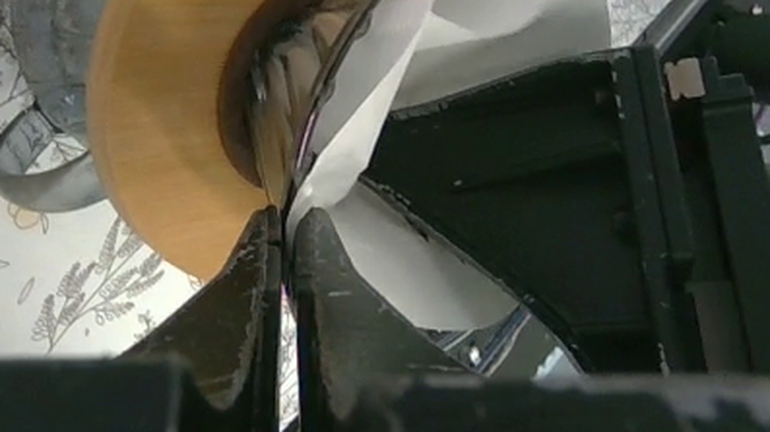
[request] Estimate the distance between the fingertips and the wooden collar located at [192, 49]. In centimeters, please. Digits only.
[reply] 5.0
